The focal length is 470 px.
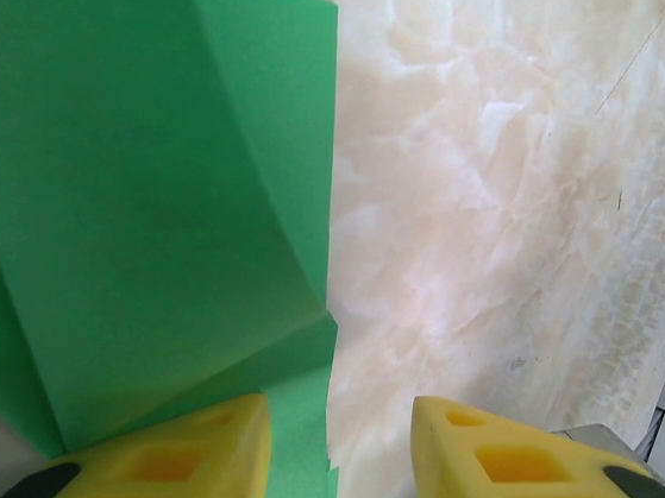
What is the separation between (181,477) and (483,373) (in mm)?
121

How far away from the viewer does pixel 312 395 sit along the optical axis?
102mm

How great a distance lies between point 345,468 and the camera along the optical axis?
122 millimetres

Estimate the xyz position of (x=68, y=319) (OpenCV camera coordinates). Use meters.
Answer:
(-0.035, 0.009, 0.062)

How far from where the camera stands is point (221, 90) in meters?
0.068

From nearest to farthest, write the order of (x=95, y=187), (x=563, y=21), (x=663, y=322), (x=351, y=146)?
1. (x=95, y=187)
2. (x=351, y=146)
3. (x=563, y=21)
4. (x=663, y=322)

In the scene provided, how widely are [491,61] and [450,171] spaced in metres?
0.029

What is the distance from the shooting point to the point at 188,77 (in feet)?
0.211

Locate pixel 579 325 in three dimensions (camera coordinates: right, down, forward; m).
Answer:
(0.122, 0.038, 0.229)

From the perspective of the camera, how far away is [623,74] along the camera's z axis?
175 millimetres

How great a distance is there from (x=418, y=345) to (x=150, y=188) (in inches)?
3.45

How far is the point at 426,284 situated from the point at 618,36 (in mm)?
120

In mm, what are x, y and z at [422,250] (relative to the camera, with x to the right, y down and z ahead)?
(23, 0, 117)

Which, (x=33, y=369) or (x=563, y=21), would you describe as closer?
(x=33, y=369)

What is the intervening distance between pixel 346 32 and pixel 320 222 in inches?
1.35

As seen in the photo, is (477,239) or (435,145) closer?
(435,145)

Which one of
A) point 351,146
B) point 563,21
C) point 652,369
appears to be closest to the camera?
point 351,146

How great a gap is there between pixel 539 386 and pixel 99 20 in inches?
8.58

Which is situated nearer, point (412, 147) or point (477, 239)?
point (412, 147)

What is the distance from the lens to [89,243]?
62 millimetres

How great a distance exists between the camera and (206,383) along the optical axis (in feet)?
0.263

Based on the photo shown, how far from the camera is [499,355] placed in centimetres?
17.0

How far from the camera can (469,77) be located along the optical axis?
0.110 m
